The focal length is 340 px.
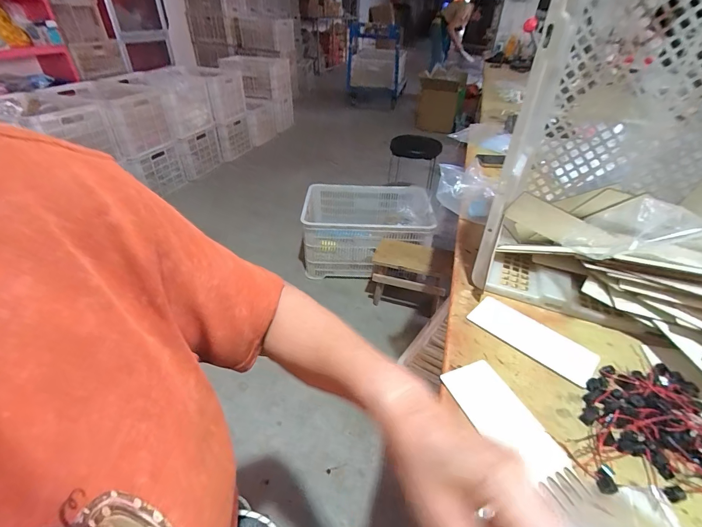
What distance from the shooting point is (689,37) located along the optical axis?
409mm

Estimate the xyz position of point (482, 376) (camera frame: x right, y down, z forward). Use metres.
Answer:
(0.151, 0.130, 0.387)

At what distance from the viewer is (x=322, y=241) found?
1.570m

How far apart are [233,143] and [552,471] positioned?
2.777 m

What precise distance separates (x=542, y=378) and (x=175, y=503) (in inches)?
14.95

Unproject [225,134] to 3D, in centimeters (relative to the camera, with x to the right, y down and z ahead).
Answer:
(-93.9, -96.2, 251.5)

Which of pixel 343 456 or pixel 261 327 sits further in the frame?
pixel 343 456

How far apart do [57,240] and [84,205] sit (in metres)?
0.024

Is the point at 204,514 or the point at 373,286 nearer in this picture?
the point at 204,514

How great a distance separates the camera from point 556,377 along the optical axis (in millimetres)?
393

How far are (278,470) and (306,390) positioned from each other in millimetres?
268

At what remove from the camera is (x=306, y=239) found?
62.00 inches

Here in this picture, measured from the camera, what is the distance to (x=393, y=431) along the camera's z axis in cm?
22.1

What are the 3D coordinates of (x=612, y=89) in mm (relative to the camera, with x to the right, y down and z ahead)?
(356, -237, 459)

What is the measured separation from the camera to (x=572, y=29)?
1.464 feet

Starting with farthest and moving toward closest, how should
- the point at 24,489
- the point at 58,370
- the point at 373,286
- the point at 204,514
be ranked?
the point at 373,286 > the point at 204,514 > the point at 58,370 > the point at 24,489

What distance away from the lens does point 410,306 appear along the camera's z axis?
5.024 feet

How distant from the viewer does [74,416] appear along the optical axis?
0.566 ft

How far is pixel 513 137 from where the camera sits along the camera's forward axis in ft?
1.333

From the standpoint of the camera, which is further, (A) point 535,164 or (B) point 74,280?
(A) point 535,164

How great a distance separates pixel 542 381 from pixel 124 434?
40.5 cm

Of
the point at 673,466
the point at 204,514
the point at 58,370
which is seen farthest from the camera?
the point at 673,466

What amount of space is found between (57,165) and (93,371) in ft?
0.367
